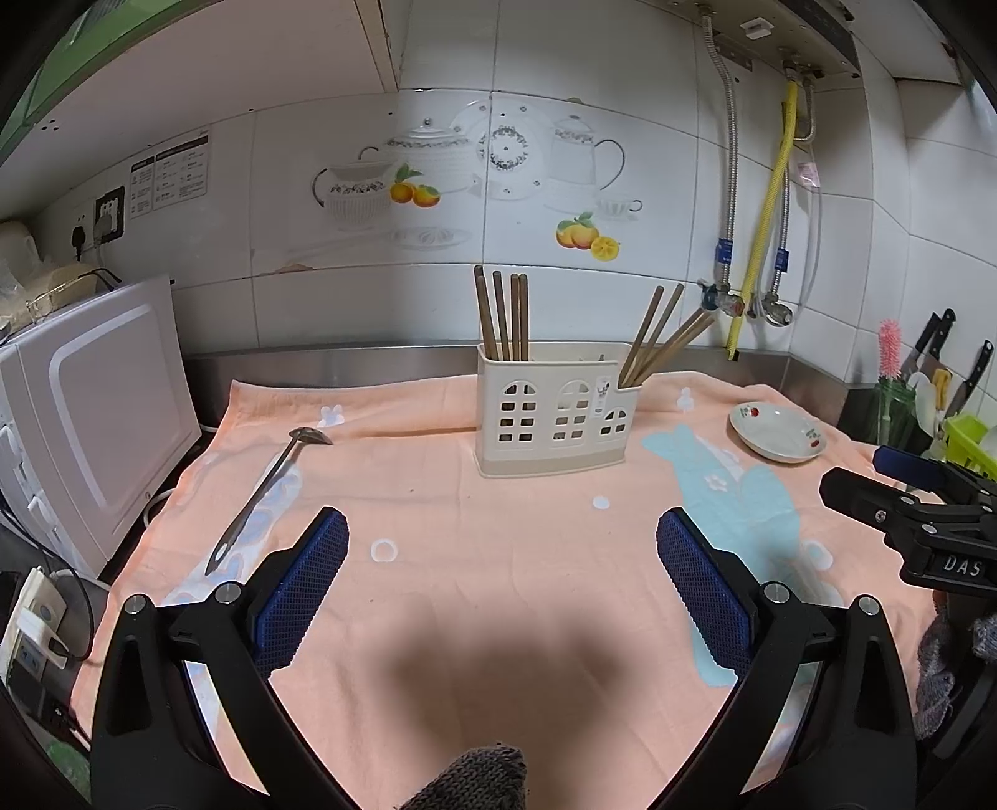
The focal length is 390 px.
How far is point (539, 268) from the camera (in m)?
0.51
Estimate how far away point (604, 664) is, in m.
0.23
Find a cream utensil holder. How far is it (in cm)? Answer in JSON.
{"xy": [555, 412], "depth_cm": 41.3}
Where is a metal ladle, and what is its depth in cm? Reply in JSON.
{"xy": [303, 434], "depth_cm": 43.0}
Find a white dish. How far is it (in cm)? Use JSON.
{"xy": [780, 434], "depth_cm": 53.3}
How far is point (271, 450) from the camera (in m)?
0.41
